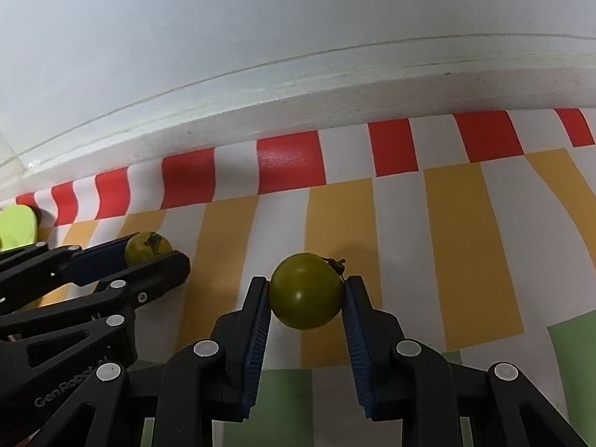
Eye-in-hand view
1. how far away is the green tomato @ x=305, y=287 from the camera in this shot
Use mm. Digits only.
106
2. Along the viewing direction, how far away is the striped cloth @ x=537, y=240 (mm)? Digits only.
139
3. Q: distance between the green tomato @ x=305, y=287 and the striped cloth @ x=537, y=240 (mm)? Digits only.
124
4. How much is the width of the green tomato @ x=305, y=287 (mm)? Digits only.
26
